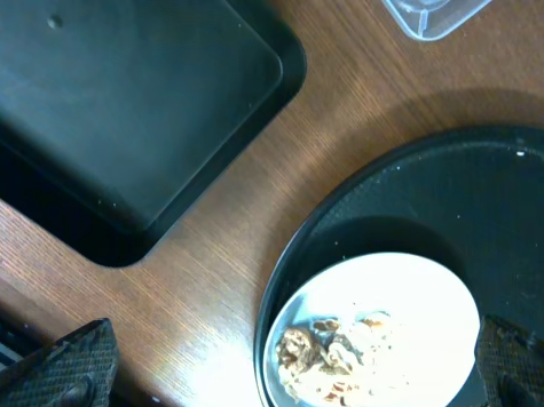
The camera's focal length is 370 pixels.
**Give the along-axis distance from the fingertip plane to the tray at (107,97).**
roughly 178 mm

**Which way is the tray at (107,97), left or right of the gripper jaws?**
left

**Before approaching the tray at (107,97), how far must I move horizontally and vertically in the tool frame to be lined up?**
left 126 mm / up 30 mm

